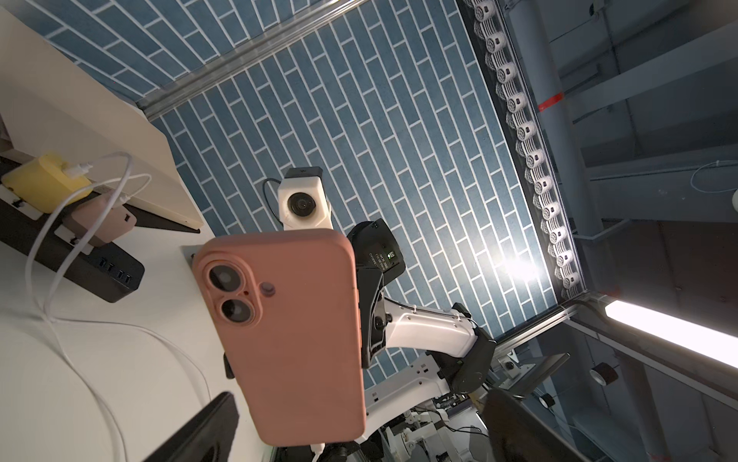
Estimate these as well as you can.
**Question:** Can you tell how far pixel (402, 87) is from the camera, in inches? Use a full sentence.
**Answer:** Looking through the camera, pixel (402, 87) is about 28.1 inches away.

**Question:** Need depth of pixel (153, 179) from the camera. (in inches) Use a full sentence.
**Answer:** Pixel (153, 179) has a depth from the camera of 18.7 inches.

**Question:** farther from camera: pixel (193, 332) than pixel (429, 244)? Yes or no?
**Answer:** no

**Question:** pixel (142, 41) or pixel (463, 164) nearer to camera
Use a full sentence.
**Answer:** Pixel (142, 41) and pixel (463, 164) differ in depth, and the closer of them is pixel (142, 41).

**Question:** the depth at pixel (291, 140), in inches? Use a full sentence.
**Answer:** Looking through the camera, pixel (291, 140) is about 27.5 inches away.

